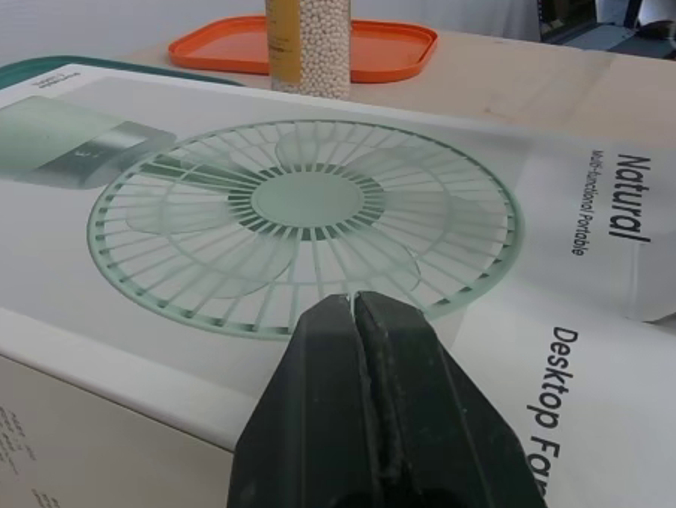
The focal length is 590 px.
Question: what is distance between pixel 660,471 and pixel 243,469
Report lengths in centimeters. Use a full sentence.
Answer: The distance from pixel 660,471 to pixel 243,469 is 6.7 centimetres.

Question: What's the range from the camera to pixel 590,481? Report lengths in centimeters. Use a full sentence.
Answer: Relative to the camera, pixel 590,481 sits at a depth of 8.8 centimetres.

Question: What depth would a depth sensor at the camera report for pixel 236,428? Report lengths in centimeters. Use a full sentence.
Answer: Judging by eye, pixel 236,428 is 9.4 centimetres from the camera.

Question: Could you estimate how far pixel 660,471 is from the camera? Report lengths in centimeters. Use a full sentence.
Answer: Measured from the camera, pixel 660,471 is 8.9 centimetres away.

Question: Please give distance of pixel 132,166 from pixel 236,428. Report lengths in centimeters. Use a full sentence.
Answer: Going straight from pixel 132,166 to pixel 236,428 covers 10.2 centimetres.

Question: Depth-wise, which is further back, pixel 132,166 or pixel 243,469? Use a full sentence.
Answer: Of pixel 132,166 and pixel 243,469, the one farther from the camera is pixel 132,166.

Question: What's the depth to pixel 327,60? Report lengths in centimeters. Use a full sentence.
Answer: The range from the camera to pixel 327,60 is 43.2 centimetres.

